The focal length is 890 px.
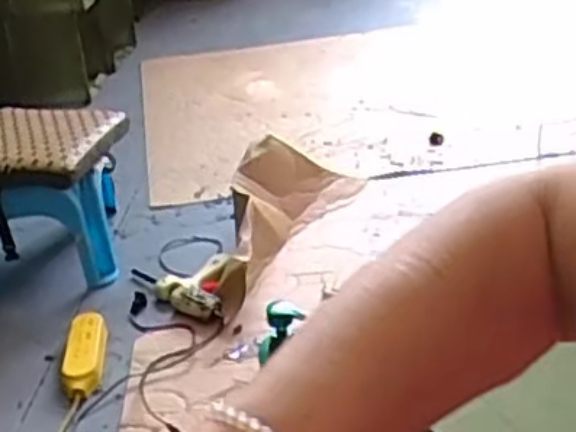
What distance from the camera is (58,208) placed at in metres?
1.551

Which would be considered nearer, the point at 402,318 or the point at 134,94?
the point at 402,318

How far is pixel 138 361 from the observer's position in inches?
55.53

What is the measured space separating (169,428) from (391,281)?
963mm

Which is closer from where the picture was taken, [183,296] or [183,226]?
[183,296]

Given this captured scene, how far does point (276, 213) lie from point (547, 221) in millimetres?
1346

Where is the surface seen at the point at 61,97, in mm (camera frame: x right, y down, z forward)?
(-659, -345, 2555)

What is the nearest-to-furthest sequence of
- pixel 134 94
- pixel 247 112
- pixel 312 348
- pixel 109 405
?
1. pixel 312 348
2. pixel 109 405
3. pixel 247 112
4. pixel 134 94

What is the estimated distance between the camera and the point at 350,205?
1.813m

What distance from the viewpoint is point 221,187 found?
194.0 centimetres

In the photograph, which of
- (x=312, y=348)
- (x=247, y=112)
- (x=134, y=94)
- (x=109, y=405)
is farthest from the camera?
(x=134, y=94)

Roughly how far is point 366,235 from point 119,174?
1.868 ft

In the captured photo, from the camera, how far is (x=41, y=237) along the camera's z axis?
1594 mm

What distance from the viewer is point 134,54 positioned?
2.752 m

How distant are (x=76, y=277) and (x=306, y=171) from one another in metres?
0.512

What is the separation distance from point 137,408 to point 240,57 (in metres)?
1.457

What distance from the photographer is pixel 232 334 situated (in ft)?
4.779

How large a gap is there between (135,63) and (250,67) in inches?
18.62

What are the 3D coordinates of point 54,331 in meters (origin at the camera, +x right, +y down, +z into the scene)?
(-0.398, 0.197, 1.493)

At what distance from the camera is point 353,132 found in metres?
2.109

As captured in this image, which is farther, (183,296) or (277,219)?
(277,219)

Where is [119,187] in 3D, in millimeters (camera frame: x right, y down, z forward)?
(-363, -61, 1902)

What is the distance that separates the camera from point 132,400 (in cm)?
131.0
